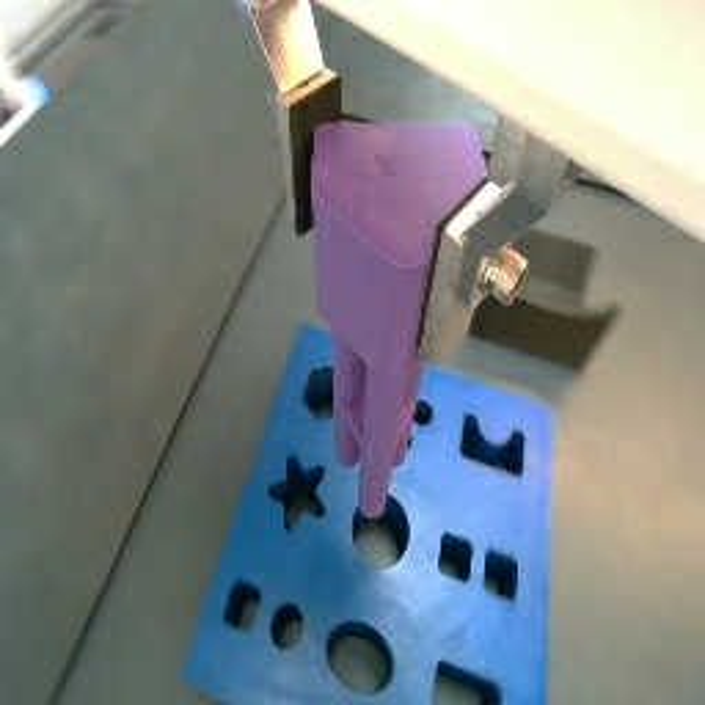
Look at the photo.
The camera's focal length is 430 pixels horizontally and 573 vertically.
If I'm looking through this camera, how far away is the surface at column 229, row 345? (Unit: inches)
The surface at column 229, row 345 sits about 18 inches away.
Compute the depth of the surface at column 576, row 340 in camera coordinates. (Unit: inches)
It's roughly 16 inches from the lens.
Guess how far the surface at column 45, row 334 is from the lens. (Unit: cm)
33 centimetres or so.
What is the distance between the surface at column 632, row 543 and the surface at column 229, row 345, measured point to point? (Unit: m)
0.40 metres or so.
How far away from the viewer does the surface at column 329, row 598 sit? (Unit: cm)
I'd say 30 centimetres.
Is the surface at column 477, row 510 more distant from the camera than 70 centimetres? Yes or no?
No.
